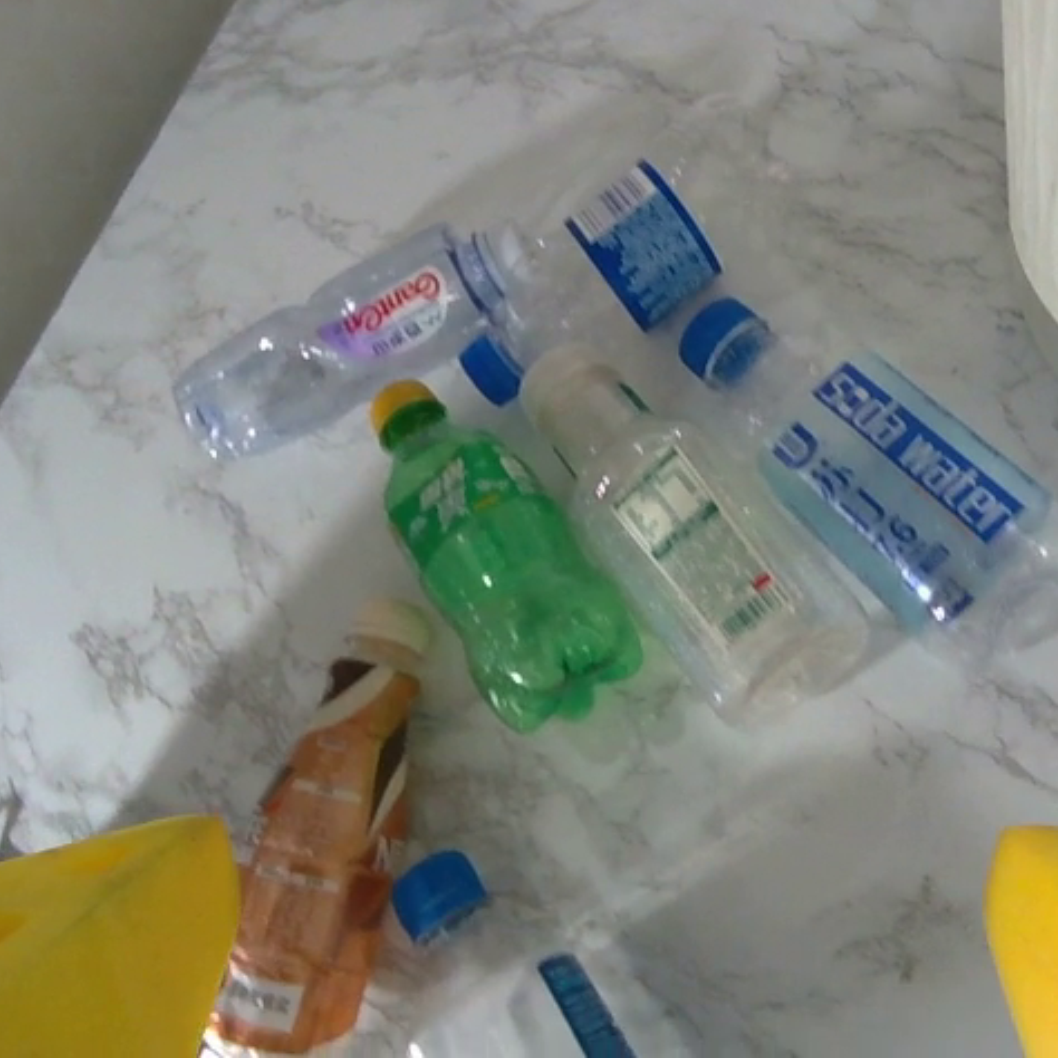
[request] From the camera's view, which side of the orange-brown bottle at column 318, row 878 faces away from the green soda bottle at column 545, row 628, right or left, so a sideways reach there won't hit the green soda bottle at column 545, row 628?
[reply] Left
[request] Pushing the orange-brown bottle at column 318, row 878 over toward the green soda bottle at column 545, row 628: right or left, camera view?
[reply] Right
